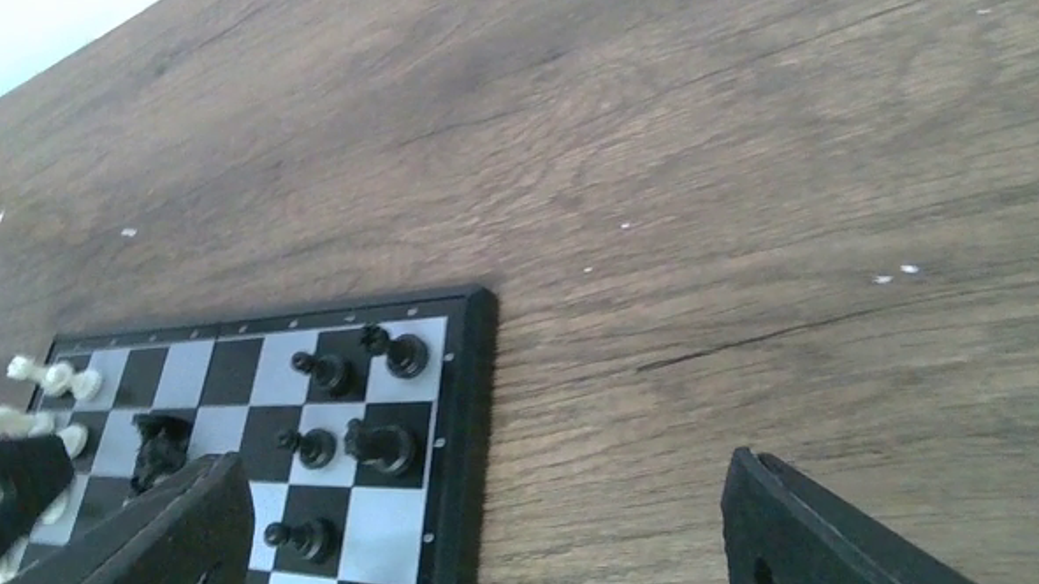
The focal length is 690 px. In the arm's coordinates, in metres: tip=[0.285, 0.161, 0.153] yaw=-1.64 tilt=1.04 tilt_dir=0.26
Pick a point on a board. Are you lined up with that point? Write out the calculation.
Board: at (405, 526)
Spot straight below the gripper: (713, 573)
Gap right in the image: about -0.098 m
Gap up in the image: about 0.016 m
Image right, in the arm's axes = (cos(yaw), sin(yaw)) = (cos(-1.64), sin(-1.64)) = (-0.069, -0.998)
Image up, in the arm's axes = (-sin(yaw), cos(yaw)) = (0.998, -0.069)
Move = gap right * image right + gap up * image up = -0.098 * (-0.069, -0.998) + 0.016 * (0.998, -0.069) = (0.023, 0.097) m
Goal = tip + move = (0.285, 0.161) + (0.023, 0.097) = (0.308, 0.258) m
Length of the move = sqrt(0.023^2 + 0.097^2) = 0.100 m
Lined up (within 0.02 m)? 0.100 >= 0.02, so no
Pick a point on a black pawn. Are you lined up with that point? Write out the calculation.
Black pawn: at (405, 354)
Spot straight below the gripper: (713, 573)
Gap right in the image: about -0.094 m
Gap up in the image: about 0.076 m
Image right, in the arm's axes = (cos(yaw), sin(yaw)) = (cos(-1.64), sin(-1.64)) = (-0.069, -0.998)
Image up, in the arm's axes = (-sin(yaw), cos(yaw)) = (0.998, -0.069)
Move = gap right * image right + gap up * image up = -0.094 * (-0.069, -0.998) + 0.076 * (0.998, -0.069) = (0.082, 0.089) m
Goal = tip + move = (0.285, 0.161) + (0.082, 0.089) = (0.367, 0.250) m
Length of the move = sqrt(0.082^2 + 0.089^2) = 0.121 m
Lined up (within 0.02 m)? 0.121 >= 0.02, so no
